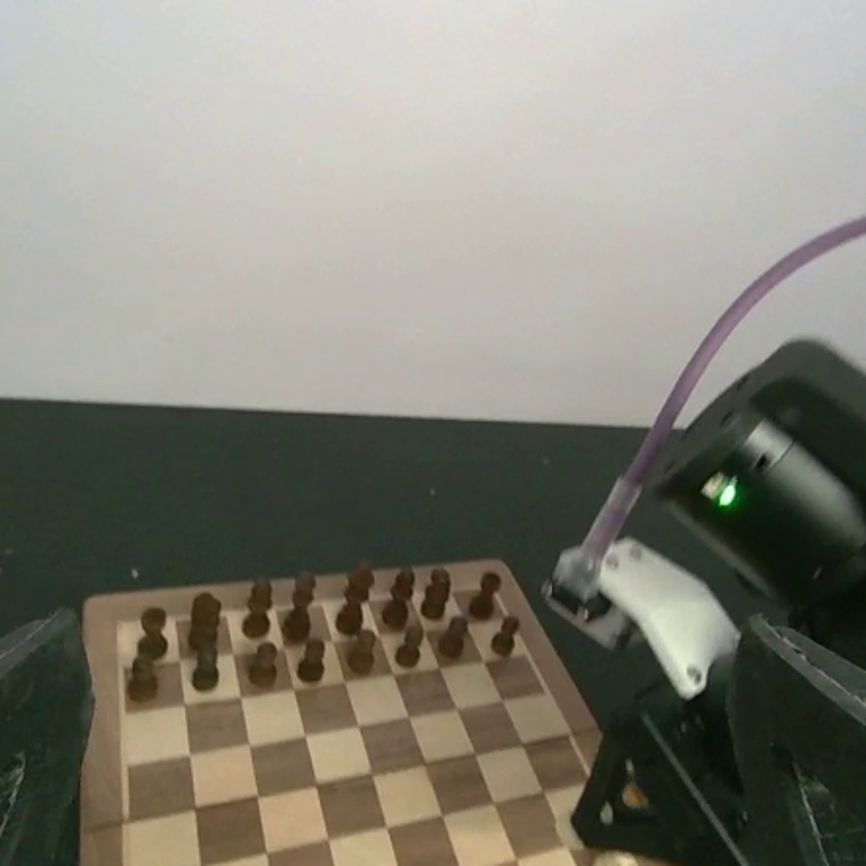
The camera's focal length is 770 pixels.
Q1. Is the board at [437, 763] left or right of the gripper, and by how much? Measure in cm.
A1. right 1.3 centimeters

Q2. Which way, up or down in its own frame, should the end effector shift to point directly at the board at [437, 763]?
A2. down

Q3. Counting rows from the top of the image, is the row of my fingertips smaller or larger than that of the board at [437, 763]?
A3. smaller

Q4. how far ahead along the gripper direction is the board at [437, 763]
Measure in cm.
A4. 21.9 centimeters

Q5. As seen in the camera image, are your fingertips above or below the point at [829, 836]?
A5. above

